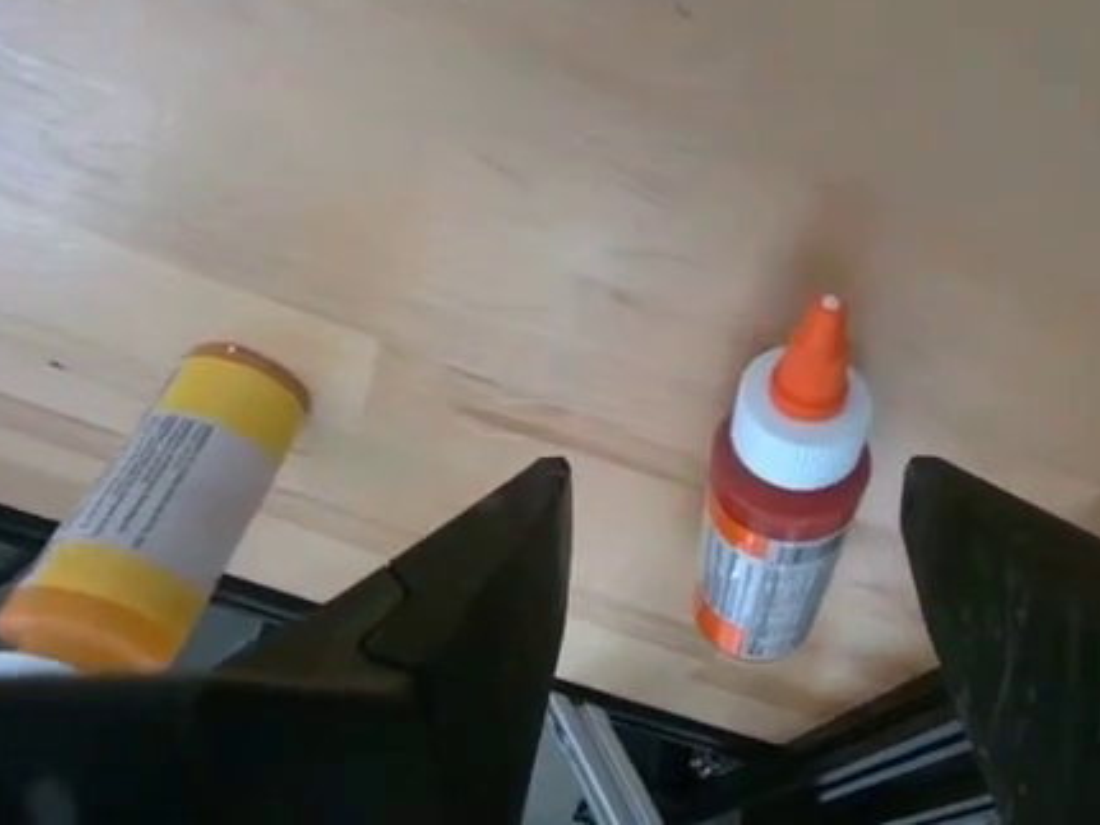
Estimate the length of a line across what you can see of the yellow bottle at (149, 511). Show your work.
Real size ≈ 3.4 cm
Edge pixels: (102, 476), (223, 565)
Apparent size = √((223 − 102)² + (565 − 476)²) = 150 px
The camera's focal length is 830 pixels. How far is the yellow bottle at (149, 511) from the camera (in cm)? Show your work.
Depth = focal length × real size / apparent size = 830 × 3.4 / 150 = 18.8 cm
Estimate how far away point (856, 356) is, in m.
0.17
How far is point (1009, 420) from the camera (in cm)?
17.9
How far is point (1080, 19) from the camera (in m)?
0.12
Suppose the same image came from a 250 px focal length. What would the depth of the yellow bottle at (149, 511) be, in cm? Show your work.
Depth = focal length × real size / apparent size = 250 × 3.4 / 150 = 5.7 cm
